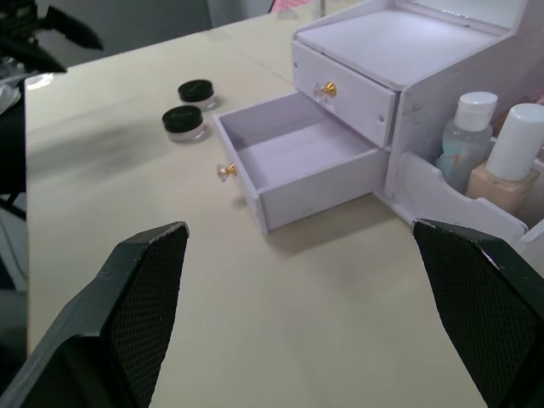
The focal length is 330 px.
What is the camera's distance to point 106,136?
470 mm

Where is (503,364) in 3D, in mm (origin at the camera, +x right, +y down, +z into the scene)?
(45, 32, 65)

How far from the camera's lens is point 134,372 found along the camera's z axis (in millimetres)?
63

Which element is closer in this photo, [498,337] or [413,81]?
[498,337]

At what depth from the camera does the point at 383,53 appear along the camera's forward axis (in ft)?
0.947

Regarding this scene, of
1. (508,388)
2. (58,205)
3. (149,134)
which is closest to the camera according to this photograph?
(508,388)

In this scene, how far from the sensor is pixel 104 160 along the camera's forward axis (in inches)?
16.85

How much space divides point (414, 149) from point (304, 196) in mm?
99

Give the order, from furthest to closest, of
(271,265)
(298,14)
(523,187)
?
(298,14) > (271,265) > (523,187)

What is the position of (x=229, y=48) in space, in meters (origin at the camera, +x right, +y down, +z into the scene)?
(-0.085, -0.302, 0.675)

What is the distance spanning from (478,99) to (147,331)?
0.251 m

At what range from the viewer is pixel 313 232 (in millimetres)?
310

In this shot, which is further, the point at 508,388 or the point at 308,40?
the point at 308,40

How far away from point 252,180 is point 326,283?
13.3 centimetres

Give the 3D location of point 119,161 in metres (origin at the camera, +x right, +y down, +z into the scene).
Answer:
(-0.192, -0.048, 0.423)

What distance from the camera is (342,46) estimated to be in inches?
12.18

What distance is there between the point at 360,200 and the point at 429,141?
0.281ft

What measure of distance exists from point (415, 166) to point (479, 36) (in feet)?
0.442

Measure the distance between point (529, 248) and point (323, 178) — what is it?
0.148 meters

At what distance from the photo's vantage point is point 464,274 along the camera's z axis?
0.076 meters

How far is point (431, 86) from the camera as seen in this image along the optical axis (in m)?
0.243

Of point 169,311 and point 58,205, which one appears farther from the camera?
point 58,205

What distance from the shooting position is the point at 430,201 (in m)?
0.271
